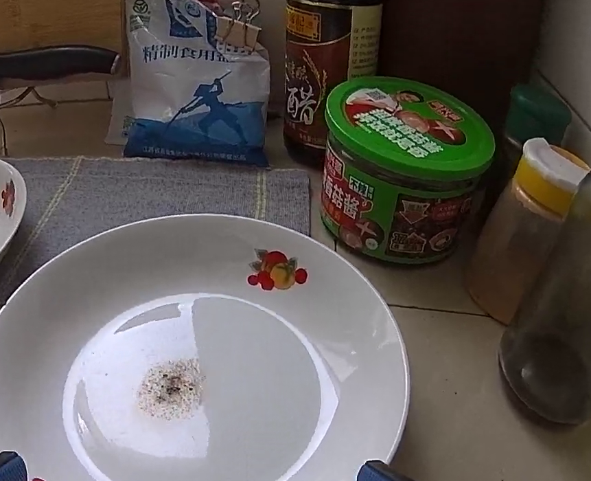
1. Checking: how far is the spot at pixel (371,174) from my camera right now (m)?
0.277 m.
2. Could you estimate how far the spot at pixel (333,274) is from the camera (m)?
0.244 m.
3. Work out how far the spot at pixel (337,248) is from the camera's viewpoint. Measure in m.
0.319 m.
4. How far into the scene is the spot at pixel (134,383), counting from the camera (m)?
0.217 m.
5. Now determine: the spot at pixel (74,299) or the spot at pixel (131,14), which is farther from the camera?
The spot at pixel (131,14).
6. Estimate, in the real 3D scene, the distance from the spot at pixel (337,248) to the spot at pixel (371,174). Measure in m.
0.061 m.
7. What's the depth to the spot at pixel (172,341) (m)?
0.236 m.
